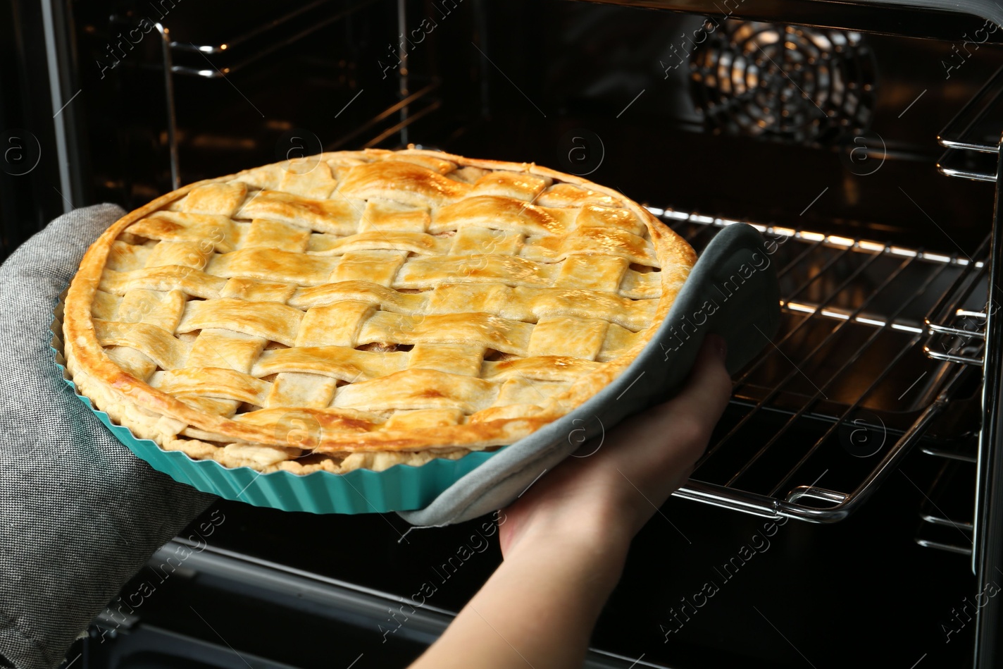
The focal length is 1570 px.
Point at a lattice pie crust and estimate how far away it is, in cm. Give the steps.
Location: (365, 307)
Edges: (67, 339), (685, 275)
Size in pixels = √((685 - 67)² + (339 - 275)²) = 621 px
True size ≈ 27.8 cm
Distance = focal length × true size / size in pixels = 1570 × 27.8 / 621 = 70.3 cm
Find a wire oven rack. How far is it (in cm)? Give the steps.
Location: (839, 373)
Edges: (744, 511), (916, 251)
Size in pixels = √((916 - 744)² + (511 - 251)²) = 312 px
True size ≈ 16.8 cm
Distance = focal length × true size / size in pixels = 1570 × 16.8 / 312 = 84.5 cm
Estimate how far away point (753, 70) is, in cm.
101.1
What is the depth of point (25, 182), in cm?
82.6
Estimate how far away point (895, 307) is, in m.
0.928
